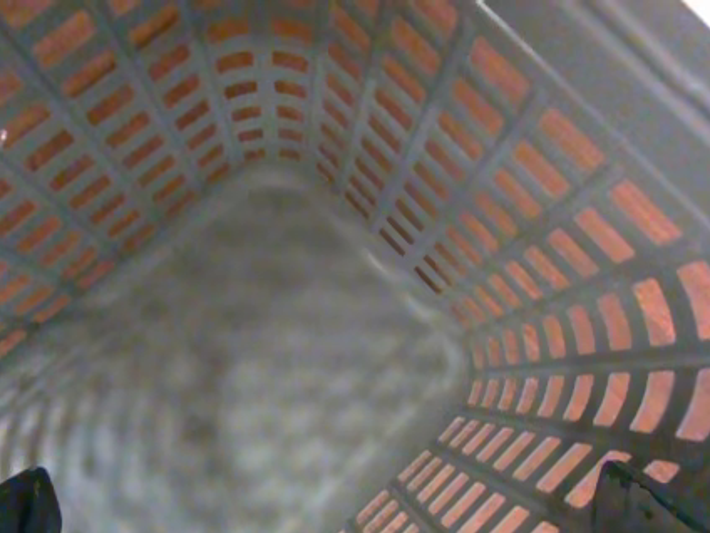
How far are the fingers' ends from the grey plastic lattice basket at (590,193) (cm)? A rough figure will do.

~15 cm

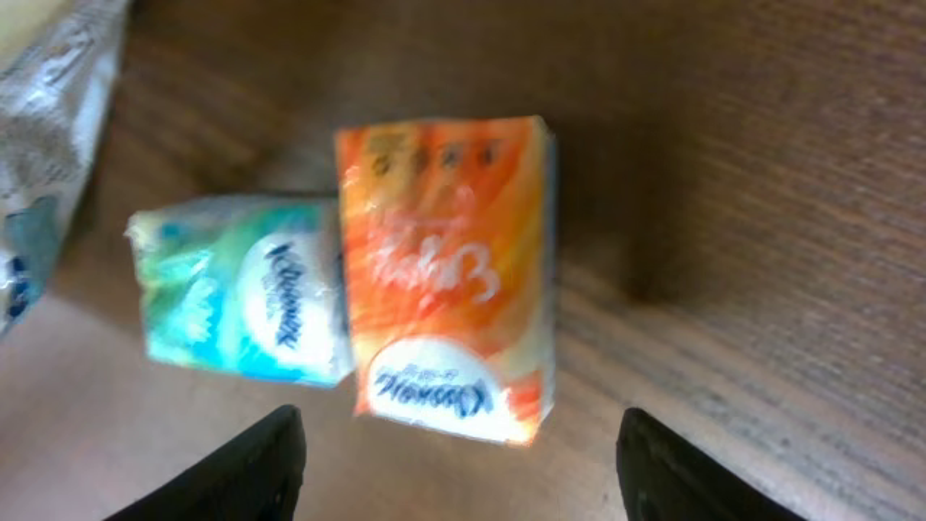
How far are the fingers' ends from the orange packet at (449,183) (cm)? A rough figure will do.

~5 cm

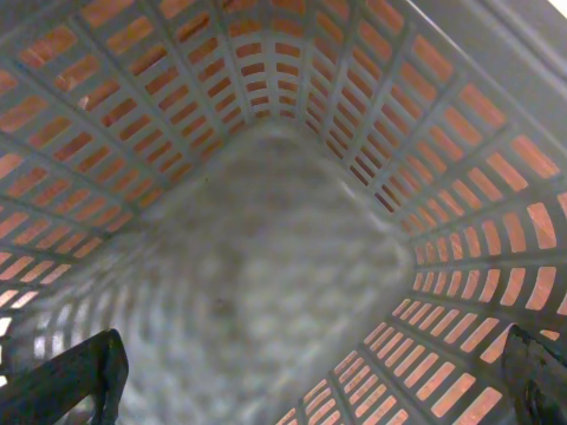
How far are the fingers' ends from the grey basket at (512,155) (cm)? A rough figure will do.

~15 cm

